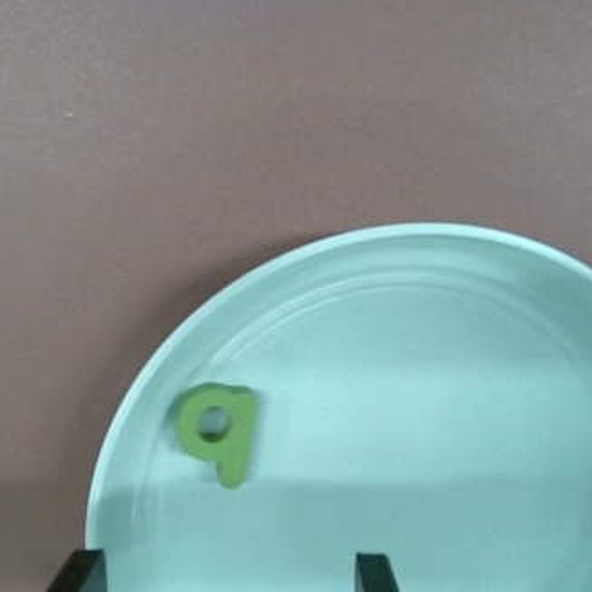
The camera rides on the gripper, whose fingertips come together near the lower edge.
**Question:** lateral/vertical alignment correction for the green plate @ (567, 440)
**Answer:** Right 10.9 cm and up 1.5 cm.

